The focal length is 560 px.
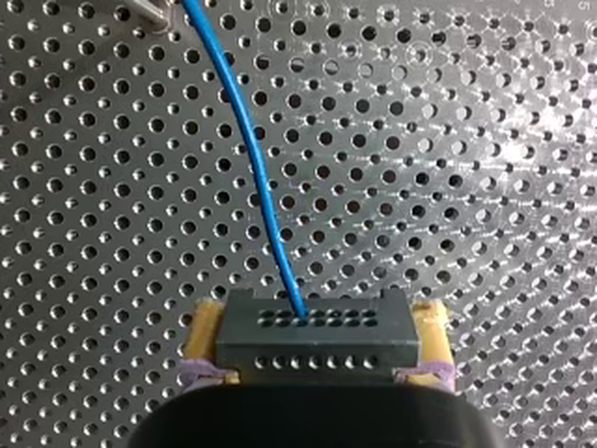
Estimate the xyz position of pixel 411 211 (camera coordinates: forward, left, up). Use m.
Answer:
(0.343, -0.069, 0.007)

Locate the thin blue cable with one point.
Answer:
(256, 176)

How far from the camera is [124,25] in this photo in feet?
1.069

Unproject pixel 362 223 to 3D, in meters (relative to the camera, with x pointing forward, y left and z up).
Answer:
(0.344, -0.040, 0.001)

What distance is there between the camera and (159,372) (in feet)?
1.196

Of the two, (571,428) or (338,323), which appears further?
(571,428)

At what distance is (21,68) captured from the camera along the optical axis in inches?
13.05

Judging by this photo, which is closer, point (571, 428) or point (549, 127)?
point (549, 127)

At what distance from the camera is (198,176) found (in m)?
0.341

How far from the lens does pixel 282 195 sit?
342 millimetres

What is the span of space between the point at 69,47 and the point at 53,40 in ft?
0.034

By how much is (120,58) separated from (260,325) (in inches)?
10.10

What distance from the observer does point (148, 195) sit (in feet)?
1.127

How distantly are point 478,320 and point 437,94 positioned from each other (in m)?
0.143

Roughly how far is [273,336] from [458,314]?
262 millimetres

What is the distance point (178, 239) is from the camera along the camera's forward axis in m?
0.348

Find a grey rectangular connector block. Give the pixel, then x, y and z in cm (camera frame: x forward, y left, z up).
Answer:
[305,338], at (11.5, -0.1, -2.4)

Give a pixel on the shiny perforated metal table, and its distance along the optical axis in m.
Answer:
(512, 187), 0.338 m

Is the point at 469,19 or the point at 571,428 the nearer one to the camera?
the point at 469,19

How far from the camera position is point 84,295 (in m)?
0.356
